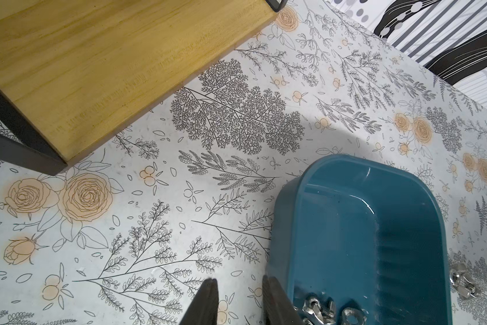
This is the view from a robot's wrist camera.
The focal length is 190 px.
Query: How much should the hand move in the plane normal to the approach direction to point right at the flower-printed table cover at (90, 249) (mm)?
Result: Move 121 mm to the left and 37 mm down.
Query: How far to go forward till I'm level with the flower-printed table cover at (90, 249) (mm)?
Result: Approximately 56 mm.
